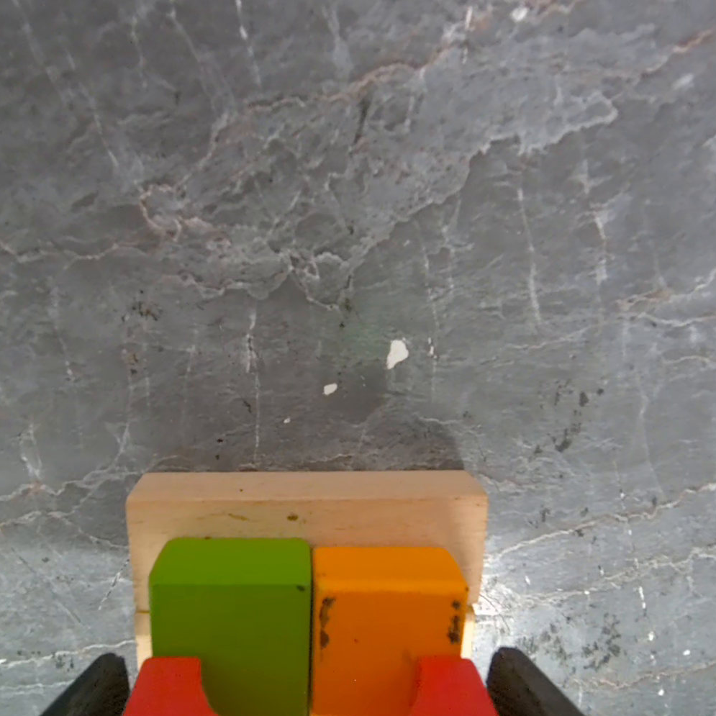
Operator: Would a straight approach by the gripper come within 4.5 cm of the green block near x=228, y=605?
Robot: yes
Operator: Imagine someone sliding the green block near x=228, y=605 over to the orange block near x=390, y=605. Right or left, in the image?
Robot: right
